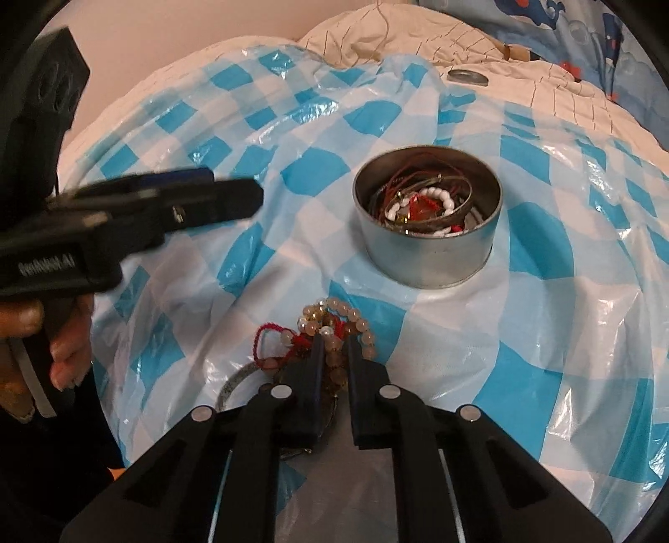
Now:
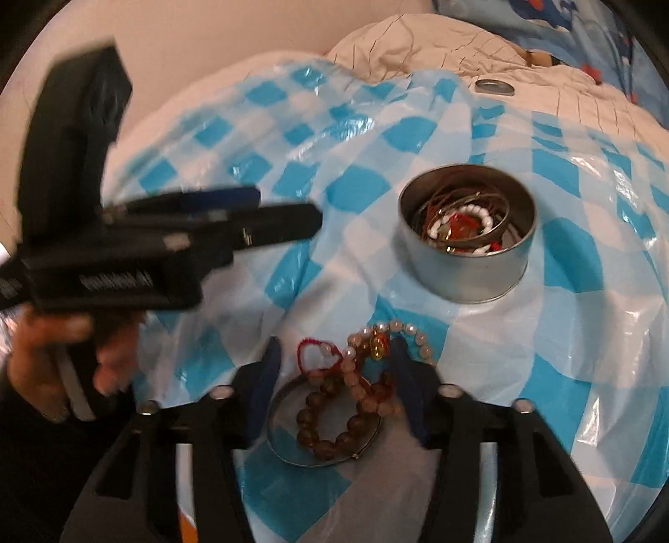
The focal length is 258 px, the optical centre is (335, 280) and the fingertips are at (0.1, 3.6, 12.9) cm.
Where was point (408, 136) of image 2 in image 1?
[371, 119]
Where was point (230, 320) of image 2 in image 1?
[182, 309]
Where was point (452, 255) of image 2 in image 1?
[409, 237]
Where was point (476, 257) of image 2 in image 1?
[434, 239]
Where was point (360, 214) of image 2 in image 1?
[315, 197]
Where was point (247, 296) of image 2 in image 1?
[200, 283]
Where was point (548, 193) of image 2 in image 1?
[516, 178]
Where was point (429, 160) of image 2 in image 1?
[391, 143]
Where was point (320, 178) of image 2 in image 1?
[277, 160]
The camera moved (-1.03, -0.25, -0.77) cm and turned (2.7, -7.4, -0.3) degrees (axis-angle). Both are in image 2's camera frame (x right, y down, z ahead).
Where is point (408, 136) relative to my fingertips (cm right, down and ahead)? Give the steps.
Same point in image 1: (371, 119)
Lens distortion: too large to triangulate
Depth by eye ≈ 25.1 cm
Right of the camera ≈ 8.2 cm
Down from the camera ≈ -16.3 cm
From the fingertips = (right, down, depth) - fingertips = (8.2, -16.3, 25.1) - (0.1, 3.6, 12.9) = (8.1, -19.9, 12.2) cm
Between the fingers? no
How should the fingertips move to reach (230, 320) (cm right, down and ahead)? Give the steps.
Same point in image 1: (182, 309)
Lens distortion: too large to triangulate
Depth by eye ≈ 17.7 cm
Right of the camera ≈ -7.7 cm
Down from the camera ≈ 3.0 cm
From the fingertips = (right, down, depth) - fingertips = (-7.7, 3.0, 17.7) - (0.1, 3.6, 12.9) = (-7.8, -0.6, 4.8) cm
Between the fingers? no
